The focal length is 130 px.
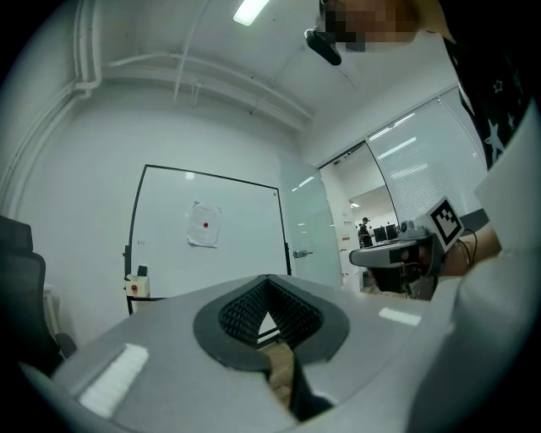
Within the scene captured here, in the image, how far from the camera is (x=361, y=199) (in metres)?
2.631

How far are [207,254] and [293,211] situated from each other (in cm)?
101.2

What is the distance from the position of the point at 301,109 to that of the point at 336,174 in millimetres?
1828

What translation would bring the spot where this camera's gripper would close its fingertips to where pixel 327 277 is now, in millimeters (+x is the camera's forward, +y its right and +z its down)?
(1389, 738, 784)

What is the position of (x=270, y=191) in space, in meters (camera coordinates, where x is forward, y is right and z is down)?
(1.284, 0.001, -0.233)

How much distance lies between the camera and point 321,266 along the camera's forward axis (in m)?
1.487

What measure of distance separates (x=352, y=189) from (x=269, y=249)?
2714 mm

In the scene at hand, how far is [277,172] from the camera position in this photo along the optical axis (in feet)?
6.317

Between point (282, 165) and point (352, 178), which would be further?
point (352, 178)

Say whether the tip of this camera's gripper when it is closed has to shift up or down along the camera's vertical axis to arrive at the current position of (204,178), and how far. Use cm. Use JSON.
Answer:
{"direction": "up", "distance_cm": 33.7}

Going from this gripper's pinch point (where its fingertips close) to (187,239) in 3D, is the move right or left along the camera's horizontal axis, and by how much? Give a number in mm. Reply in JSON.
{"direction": "left", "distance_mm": 548}

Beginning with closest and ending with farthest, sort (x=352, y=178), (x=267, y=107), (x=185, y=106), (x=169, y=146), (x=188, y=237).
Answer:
1. (x=188, y=237)
2. (x=169, y=146)
3. (x=185, y=106)
4. (x=267, y=107)
5. (x=352, y=178)

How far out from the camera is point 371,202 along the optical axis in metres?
2.462

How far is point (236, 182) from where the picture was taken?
3.532 feet

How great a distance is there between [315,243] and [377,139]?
1.704m

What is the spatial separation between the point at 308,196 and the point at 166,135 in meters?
1.932

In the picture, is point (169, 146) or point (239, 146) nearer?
point (169, 146)

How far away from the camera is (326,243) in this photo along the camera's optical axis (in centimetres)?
166.6

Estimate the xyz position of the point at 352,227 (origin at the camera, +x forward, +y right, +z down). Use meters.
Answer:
(2.717, 1.946, 0.323)

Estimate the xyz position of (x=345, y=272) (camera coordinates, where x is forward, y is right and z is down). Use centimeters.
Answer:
(181.6, 122.2, 96.1)

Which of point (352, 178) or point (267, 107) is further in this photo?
point (352, 178)

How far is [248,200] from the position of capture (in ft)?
3.606

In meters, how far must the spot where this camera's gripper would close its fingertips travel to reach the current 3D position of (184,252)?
0.832

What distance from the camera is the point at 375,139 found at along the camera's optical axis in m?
1.338

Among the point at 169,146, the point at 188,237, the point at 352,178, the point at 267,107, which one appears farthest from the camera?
the point at 352,178

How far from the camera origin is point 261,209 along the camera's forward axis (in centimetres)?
115.1

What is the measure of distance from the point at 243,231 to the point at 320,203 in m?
1.330
